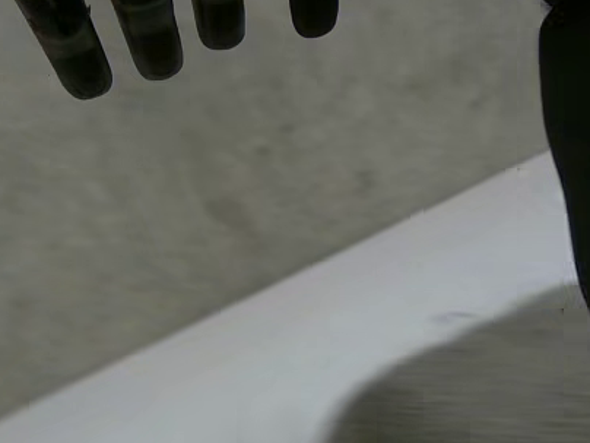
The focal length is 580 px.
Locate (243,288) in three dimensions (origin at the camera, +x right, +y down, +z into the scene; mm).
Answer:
(-61, 81, 690)

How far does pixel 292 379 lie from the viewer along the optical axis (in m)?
0.460

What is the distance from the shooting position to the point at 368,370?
1.414 ft

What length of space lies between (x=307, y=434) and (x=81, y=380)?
341mm

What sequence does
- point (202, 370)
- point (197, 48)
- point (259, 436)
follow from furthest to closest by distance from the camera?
point (197, 48)
point (202, 370)
point (259, 436)

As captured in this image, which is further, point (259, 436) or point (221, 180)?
point (221, 180)

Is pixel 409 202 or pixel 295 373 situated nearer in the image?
pixel 295 373

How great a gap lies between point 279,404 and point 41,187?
0.349 m

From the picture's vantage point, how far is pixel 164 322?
659mm

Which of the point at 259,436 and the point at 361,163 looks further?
the point at 361,163

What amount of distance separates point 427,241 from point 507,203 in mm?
117

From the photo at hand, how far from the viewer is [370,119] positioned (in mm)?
735

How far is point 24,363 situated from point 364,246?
404 mm

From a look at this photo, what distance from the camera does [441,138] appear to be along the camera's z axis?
777 millimetres

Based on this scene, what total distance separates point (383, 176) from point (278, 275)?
0.623ft

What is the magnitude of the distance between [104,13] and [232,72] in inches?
5.70

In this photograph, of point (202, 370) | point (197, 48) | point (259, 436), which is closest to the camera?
point (259, 436)

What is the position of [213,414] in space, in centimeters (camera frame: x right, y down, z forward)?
(-6.4, 15.3, 45.2)

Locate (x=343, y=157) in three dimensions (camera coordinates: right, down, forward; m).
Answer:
(0.063, -0.081, 0.726)

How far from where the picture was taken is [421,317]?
481 mm

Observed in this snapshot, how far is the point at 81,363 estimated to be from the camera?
62.9cm

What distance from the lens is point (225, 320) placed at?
640 mm

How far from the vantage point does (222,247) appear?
2.225ft
